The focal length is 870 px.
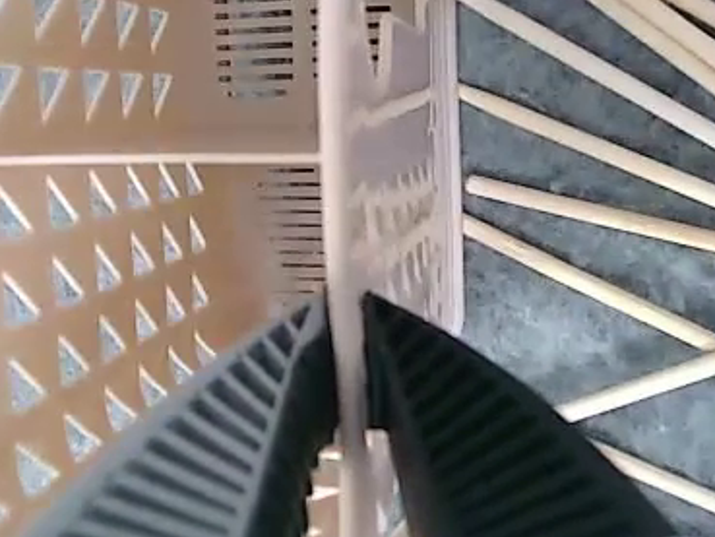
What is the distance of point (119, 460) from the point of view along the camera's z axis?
0.327 feet

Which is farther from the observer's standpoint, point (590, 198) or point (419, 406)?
point (590, 198)

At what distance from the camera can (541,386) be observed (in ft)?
0.867

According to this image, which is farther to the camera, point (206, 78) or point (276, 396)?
point (206, 78)

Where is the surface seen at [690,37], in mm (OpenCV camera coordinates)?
(89, -62, 225)

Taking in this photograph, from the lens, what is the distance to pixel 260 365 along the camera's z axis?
116 millimetres

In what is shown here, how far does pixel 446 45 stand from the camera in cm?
24.8

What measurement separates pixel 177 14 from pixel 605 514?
201 mm

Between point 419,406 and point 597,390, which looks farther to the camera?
point 597,390

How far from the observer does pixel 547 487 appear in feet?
0.298

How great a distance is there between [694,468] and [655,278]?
0.187 ft

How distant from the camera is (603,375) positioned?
0.256m

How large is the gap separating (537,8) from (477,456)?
17.5 cm

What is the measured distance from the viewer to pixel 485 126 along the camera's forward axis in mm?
252

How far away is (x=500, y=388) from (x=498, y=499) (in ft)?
0.065

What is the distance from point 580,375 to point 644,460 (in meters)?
0.031

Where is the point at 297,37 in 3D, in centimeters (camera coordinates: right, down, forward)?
(-1.7, -6.6, 25.0)

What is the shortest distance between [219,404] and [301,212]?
0.517 feet

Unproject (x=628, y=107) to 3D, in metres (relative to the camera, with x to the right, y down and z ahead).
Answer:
(0.075, -0.045, 0.236)

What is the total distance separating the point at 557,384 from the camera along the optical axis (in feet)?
0.860

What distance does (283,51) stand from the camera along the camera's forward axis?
0.252 m
